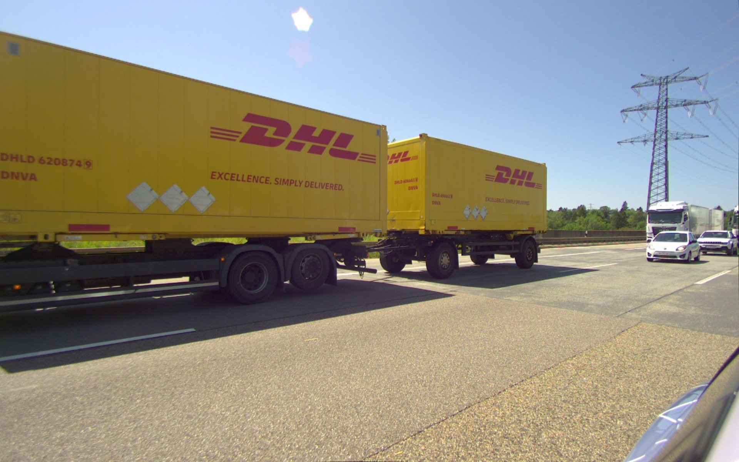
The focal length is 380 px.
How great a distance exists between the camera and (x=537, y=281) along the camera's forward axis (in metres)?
10.8

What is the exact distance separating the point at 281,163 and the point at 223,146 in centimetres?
119

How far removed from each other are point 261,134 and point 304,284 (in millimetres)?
3086

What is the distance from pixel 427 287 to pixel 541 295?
8.43 feet

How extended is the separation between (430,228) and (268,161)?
5.14m

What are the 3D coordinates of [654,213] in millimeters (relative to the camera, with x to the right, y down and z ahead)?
(23634, -1033, 31094)

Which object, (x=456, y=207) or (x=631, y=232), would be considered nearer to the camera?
(x=456, y=207)

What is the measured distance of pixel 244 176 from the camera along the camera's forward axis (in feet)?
23.8

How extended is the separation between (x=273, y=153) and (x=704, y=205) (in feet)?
132

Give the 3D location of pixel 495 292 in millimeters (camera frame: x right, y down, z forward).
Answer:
(3045, 1457, 8867)

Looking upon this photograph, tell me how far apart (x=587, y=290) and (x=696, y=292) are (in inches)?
97.7

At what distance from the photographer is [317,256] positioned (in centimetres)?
839

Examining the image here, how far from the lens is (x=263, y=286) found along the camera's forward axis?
770cm

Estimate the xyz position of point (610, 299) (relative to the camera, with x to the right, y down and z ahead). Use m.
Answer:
(5.18, 1.48, 8.06)

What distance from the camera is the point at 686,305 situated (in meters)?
7.41

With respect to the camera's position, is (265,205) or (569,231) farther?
(569,231)

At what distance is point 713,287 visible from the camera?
969cm

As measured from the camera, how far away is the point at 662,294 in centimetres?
862

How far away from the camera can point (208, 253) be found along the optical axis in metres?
7.63

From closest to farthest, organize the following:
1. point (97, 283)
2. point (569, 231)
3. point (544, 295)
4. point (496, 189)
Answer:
point (97, 283) → point (544, 295) → point (496, 189) → point (569, 231)

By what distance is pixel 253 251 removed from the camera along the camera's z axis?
7.41 metres

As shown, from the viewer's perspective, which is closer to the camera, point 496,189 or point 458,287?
point 458,287

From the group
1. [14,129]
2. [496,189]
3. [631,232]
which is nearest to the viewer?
[14,129]
